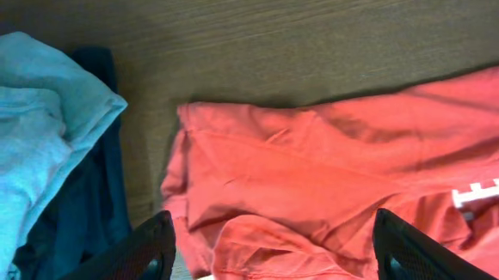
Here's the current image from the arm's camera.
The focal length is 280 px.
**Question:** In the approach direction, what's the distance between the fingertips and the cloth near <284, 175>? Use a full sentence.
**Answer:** Ignoring sideways offset, the cloth near <284, 175> is ahead of the fingertips along the approach axis by 16.1cm.

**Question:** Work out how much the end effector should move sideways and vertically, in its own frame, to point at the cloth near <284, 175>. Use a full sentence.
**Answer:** The alignment correction needed for the cloth near <284, 175> in gripper coordinates is 0.8cm right and 9.7cm down.

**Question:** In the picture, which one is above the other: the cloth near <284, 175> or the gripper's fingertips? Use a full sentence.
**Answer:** In the picture, the cloth near <284, 175> is above the gripper's fingertips.

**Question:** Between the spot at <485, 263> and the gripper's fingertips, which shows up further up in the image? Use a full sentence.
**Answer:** The gripper's fingertips are further up in the image.

